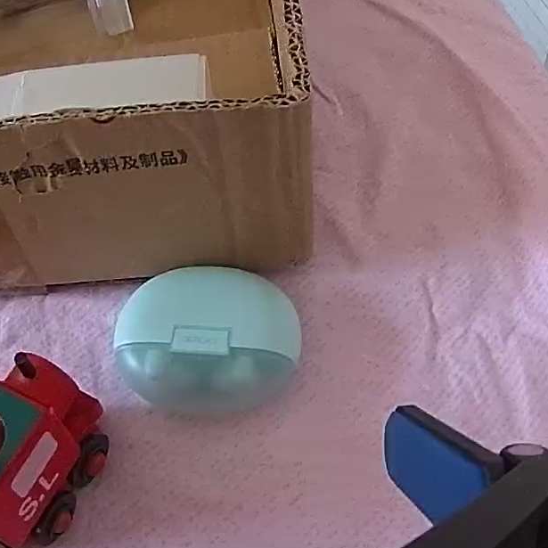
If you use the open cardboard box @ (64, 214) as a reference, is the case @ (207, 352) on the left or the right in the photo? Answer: Right
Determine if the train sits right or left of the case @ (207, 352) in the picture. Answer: Left
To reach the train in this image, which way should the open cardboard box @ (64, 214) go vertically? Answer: Down
